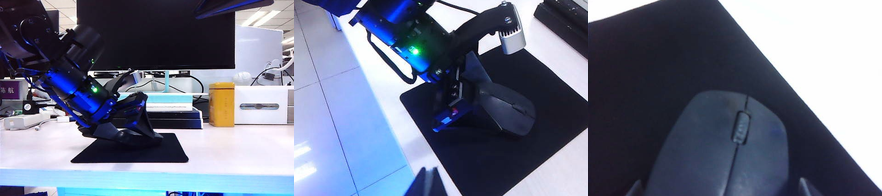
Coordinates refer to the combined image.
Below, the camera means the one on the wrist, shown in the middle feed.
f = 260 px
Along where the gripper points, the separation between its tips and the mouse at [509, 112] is 18.6 centimetres.
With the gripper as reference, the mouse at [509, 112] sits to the right.
